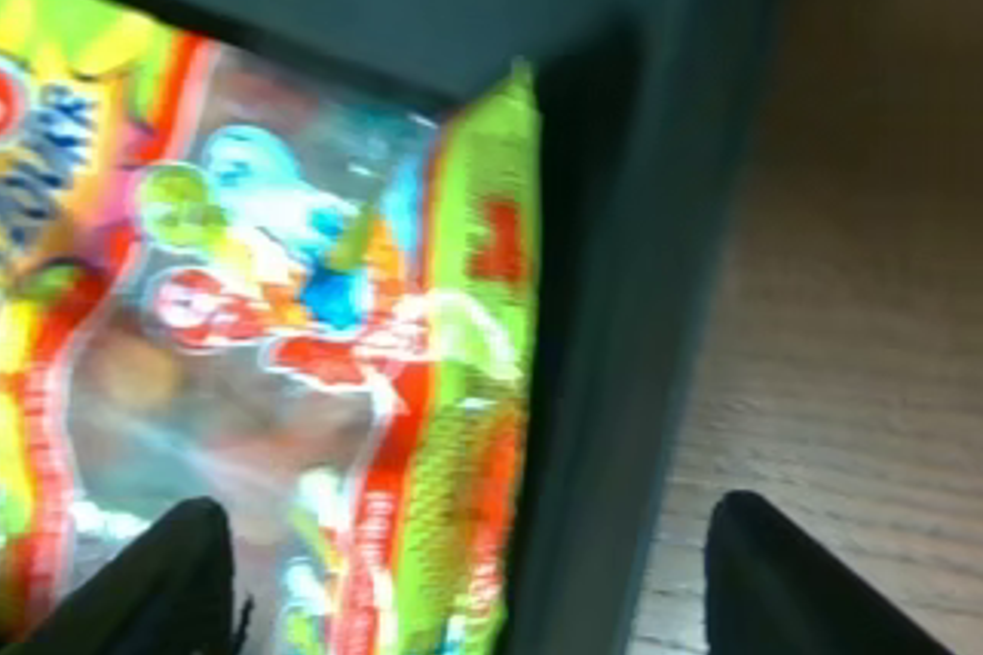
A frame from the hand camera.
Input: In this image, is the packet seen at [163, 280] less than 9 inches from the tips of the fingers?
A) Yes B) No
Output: A)
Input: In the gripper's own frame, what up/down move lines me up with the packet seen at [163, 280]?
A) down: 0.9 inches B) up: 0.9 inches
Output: A)
